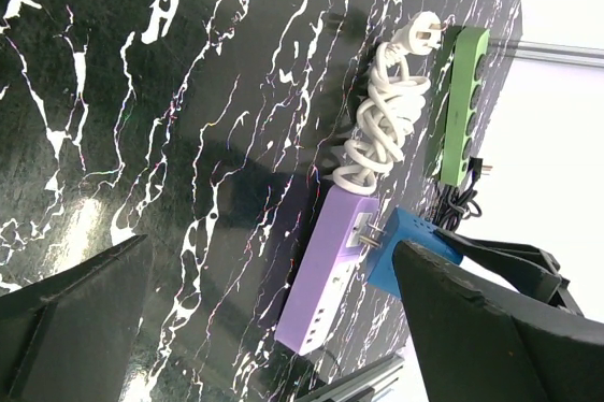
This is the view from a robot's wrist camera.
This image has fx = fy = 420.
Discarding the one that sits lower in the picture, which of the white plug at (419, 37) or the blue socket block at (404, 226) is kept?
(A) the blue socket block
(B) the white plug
B
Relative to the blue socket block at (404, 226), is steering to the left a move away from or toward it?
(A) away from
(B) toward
A
